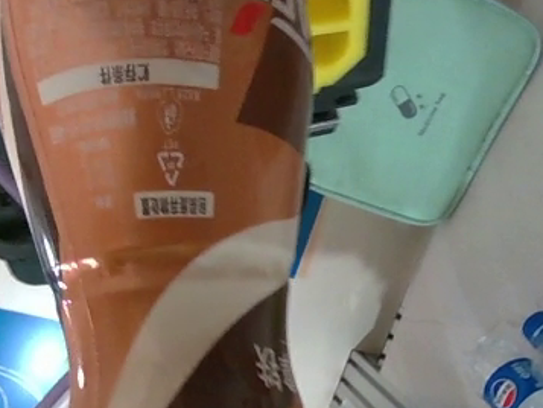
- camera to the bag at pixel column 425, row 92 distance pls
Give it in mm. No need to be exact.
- 664 millimeters.
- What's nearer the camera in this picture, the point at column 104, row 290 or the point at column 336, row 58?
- The point at column 104, row 290.
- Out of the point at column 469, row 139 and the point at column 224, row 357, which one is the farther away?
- The point at column 469, row 139.
